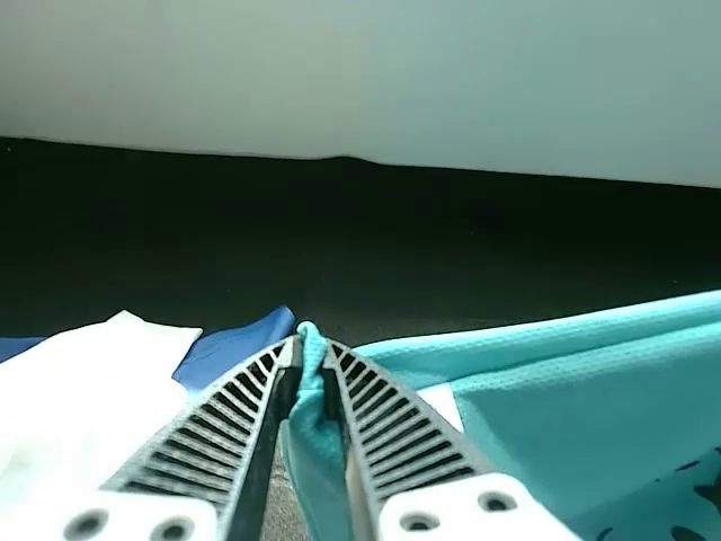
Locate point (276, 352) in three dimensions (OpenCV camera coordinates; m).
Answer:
(-0.018, 0.022, 0.126)

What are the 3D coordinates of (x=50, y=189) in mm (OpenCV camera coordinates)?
(-298, -74, 516)

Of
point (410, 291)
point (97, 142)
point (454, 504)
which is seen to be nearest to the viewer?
point (454, 504)

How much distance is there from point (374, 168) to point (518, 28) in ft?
0.572

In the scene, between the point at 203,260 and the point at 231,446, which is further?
the point at 203,260

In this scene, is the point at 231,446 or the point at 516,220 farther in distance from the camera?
the point at 516,220

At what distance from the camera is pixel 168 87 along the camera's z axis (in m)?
0.509

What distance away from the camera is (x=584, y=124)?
459 millimetres

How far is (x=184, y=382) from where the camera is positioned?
1.187ft

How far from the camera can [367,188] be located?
0.493 metres

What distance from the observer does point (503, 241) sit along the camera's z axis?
441 mm

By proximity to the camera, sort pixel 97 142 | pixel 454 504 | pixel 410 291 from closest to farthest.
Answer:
pixel 454 504
pixel 410 291
pixel 97 142

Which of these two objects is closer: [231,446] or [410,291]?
[231,446]

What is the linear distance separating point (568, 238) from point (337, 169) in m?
0.223

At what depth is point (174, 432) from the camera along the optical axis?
0.297 ft

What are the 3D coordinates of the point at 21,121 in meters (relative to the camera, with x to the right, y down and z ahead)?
(-0.363, -0.159, 0.572)

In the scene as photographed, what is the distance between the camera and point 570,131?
46.6 cm

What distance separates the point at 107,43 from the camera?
0.483 m

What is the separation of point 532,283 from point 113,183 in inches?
16.10

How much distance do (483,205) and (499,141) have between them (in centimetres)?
6.9

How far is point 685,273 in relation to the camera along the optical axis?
41.2cm

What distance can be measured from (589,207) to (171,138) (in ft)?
1.402

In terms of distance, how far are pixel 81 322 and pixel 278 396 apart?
0.361 m
